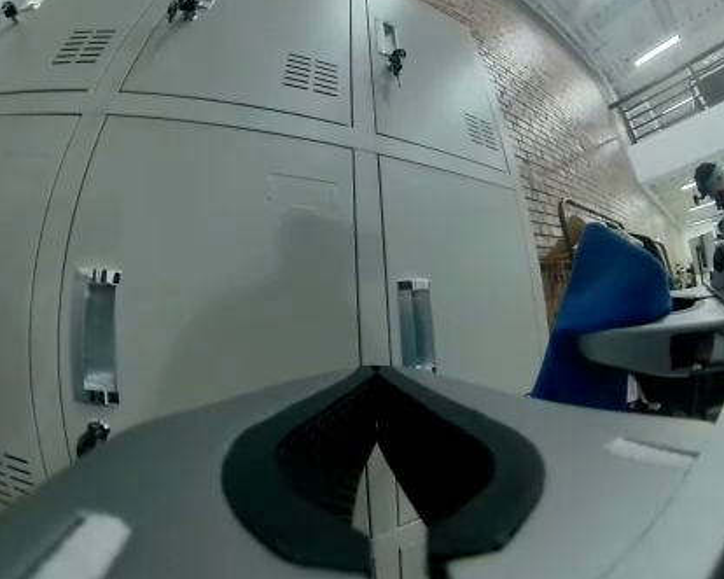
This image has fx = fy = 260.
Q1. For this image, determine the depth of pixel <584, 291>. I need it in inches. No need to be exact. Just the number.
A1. 5

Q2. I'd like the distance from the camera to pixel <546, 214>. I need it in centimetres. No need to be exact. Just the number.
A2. 138

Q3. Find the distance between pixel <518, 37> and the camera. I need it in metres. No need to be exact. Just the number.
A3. 1.77

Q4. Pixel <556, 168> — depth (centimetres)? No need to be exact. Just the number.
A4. 156

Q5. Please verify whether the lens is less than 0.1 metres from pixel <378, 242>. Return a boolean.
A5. false

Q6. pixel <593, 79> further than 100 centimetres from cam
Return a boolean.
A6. true

